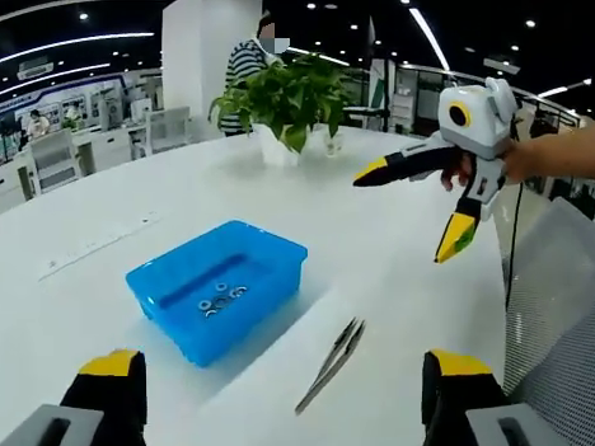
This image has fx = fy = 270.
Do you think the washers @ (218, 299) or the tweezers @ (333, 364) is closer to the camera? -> the tweezers
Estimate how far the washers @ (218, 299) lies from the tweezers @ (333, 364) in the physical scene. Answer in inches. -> 5.7 inches
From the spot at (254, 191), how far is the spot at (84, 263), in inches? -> 15.3 inches
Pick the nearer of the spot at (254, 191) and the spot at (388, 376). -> the spot at (388, 376)
